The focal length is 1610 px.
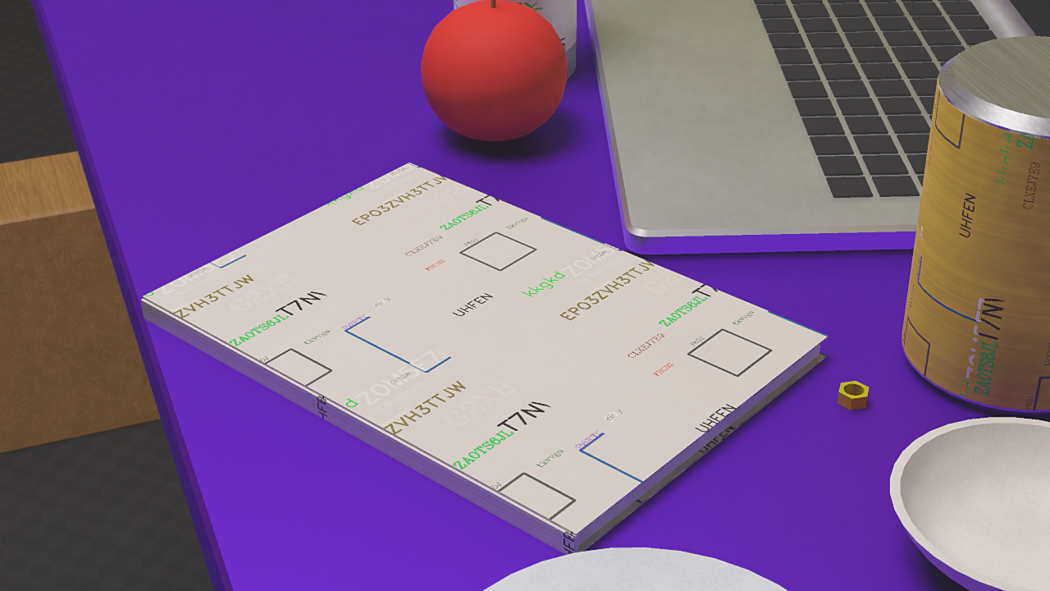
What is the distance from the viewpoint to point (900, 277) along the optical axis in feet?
2.048

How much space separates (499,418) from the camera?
53.3cm

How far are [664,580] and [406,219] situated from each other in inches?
9.70

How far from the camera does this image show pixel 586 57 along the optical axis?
0.806 meters

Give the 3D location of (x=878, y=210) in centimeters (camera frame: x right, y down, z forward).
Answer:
(14.2, -3.4, 64.5)

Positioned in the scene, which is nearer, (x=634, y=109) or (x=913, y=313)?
(x=913, y=313)

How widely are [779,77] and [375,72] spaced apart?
0.196m

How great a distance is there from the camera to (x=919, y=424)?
543 mm

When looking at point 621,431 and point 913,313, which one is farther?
point 913,313

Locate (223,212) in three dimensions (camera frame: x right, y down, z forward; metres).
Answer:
(-0.126, -0.035, 0.673)

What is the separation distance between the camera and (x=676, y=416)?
53.3 cm

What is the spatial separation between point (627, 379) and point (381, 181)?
174mm

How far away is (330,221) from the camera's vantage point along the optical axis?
25.45 inches

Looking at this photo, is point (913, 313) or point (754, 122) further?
point (754, 122)

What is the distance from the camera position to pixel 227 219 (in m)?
0.667

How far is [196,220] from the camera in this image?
66.7 cm

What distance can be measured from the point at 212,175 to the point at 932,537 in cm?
36.0
